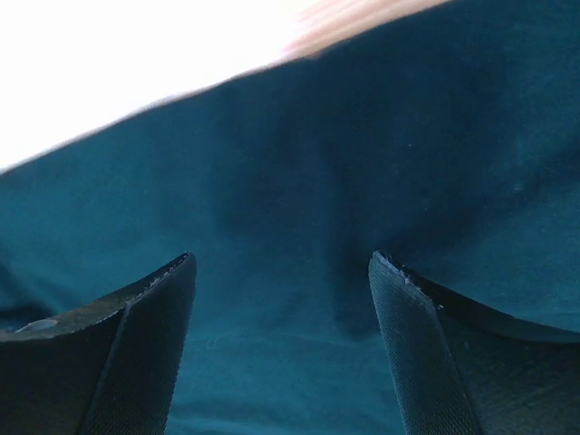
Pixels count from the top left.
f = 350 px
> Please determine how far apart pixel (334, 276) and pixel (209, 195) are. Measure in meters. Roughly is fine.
0.07 m.
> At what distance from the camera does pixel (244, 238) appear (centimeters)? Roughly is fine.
17 cm.
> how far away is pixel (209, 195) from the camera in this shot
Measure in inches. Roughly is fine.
6 in.
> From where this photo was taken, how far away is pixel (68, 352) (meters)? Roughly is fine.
0.06 m.
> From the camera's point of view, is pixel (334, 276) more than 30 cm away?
No.
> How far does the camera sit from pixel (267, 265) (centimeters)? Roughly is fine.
17 cm.
